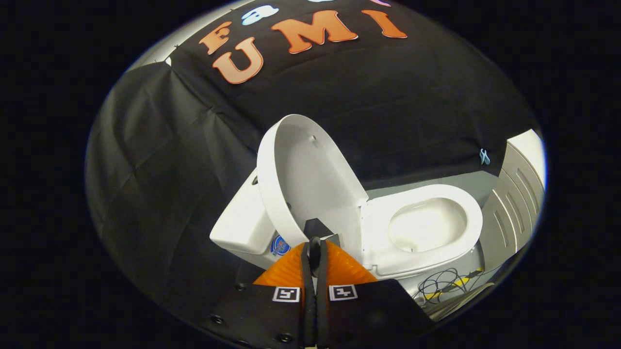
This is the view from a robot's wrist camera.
- Euclidean the tank at (242, 223)–point (188, 214): 78.3 centimeters
- farther item, the tank at (242, 223) vs point (188, 214): point (188, 214)
- distance from camera to point (443, 164): 93.3 centimeters
- proximity winner point (259, 213) vs point (290, 99): point (259, 213)
